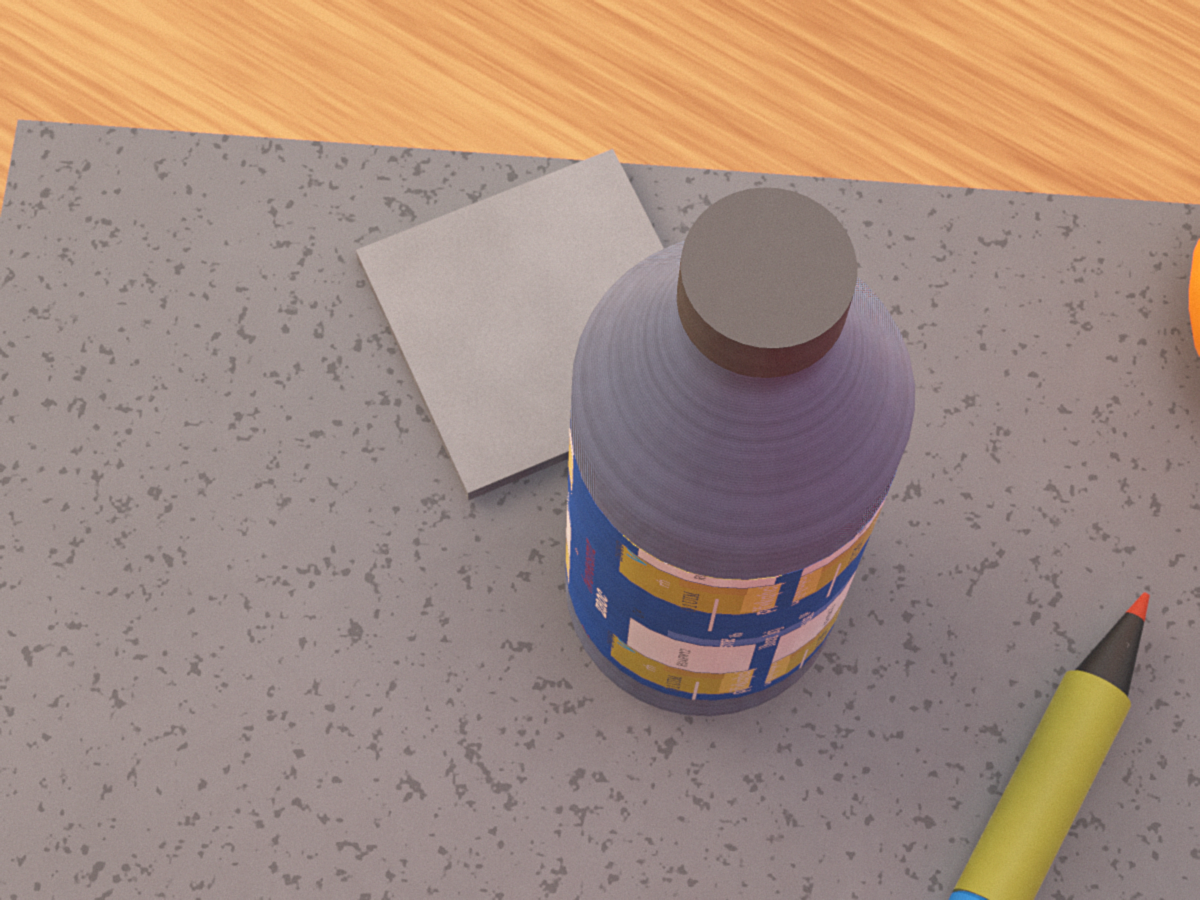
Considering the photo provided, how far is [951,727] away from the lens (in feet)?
1.800

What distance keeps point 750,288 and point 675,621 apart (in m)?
0.109

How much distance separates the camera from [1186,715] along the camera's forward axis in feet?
1.808

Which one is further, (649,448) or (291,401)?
(291,401)

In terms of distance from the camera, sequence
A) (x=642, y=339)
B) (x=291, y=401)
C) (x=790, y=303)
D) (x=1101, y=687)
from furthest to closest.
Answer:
(x=291, y=401) → (x=1101, y=687) → (x=642, y=339) → (x=790, y=303)

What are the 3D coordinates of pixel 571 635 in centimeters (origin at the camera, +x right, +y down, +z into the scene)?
(-0.7, 4.4, 55.4)

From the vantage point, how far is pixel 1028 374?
0.581 metres

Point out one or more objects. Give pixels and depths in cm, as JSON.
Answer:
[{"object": "bottle", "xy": [730, 454], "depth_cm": 41.9}]

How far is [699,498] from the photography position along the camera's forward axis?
1.400ft

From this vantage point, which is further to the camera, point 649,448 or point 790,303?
point 649,448

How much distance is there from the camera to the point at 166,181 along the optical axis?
595mm

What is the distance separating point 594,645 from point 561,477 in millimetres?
49

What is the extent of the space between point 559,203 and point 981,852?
191mm

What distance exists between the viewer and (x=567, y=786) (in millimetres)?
541

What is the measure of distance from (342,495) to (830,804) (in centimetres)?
13.8

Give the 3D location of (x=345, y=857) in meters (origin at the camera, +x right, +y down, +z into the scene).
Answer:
(-0.058, 0.093, 0.534)

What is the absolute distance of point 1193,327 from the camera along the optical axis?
21.88 inches

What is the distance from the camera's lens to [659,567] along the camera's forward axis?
45.4 cm
